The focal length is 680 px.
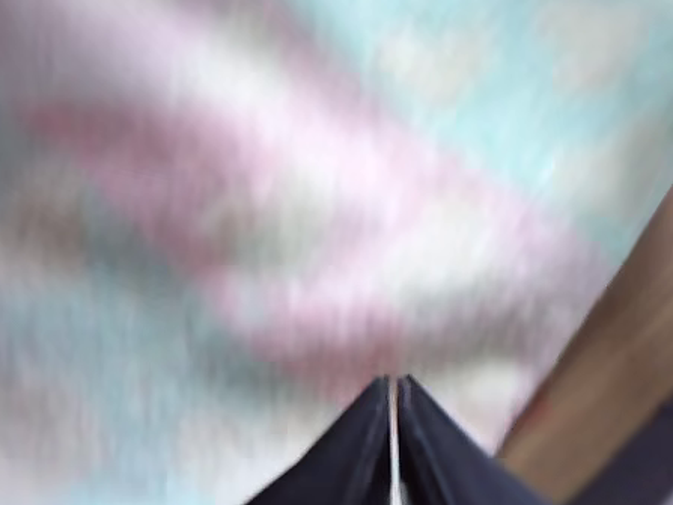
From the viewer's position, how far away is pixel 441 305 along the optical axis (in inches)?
7.54

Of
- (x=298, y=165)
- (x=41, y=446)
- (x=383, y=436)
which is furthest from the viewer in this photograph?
(x=298, y=165)

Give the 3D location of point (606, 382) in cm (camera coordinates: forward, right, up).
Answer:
(19.9, 8.0, -3.8)

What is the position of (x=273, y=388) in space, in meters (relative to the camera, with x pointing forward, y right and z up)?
(0.178, -0.016, -0.035)

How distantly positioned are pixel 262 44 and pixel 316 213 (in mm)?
50

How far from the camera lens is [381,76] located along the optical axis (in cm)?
19.7

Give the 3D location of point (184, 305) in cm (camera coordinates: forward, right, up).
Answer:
(17.6, -3.9, -1.3)

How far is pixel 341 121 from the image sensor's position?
19.2 centimetres

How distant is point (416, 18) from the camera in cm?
20.2

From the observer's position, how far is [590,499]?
0.20m

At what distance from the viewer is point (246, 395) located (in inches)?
6.93

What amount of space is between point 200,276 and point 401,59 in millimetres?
85

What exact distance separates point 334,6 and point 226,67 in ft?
0.12

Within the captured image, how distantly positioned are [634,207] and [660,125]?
1.18 inches

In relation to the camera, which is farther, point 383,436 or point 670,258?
point 670,258

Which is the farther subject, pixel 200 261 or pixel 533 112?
pixel 533 112

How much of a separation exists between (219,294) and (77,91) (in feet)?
0.21

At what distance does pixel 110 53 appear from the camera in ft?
0.60

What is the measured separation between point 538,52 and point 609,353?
0.313ft

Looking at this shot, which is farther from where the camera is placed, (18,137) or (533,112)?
(533,112)

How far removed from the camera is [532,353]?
0.20 m

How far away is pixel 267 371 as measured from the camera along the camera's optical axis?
0.584 feet

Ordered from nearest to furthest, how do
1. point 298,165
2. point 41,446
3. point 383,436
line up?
1. point 383,436
2. point 41,446
3. point 298,165
